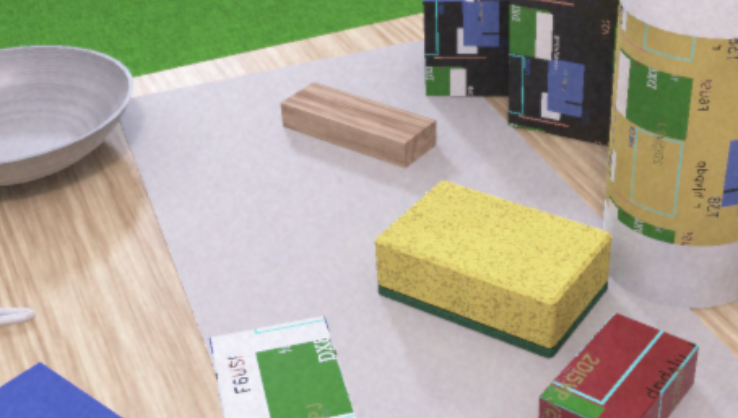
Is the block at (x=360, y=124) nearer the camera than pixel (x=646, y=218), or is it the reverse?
pixel (x=646, y=218)

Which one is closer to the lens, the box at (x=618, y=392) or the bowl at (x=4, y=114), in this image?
box

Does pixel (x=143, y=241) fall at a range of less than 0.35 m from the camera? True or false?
False.

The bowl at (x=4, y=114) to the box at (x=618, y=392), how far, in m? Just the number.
0.49

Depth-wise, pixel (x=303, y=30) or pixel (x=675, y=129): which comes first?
pixel (x=675, y=129)

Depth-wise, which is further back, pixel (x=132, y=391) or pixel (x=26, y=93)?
pixel (x=26, y=93)

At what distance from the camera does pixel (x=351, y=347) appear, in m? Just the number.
0.58

